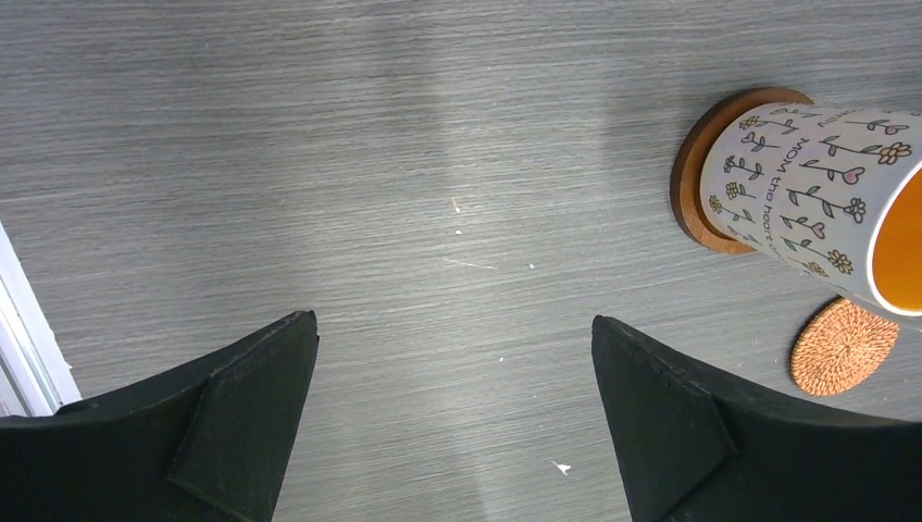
1. Tell me how far the end effector's fingertips are from the patterned cup at (811,195).
[A] 9.9cm
[B] 2.7cm
[C] 18.9cm
[D] 5.2cm
[C]
2. In this picture, the woven coaster at (846,342) is left of the gripper or right?
[A] right
[B] left
[A]
3. How far is the woven coaster at (846,342) in front of your fingers, counting only the gripper's forward direction?
[A] 18.8cm
[B] 7.1cm
[C] 11.6cm
[D] 4.4cm
[C]
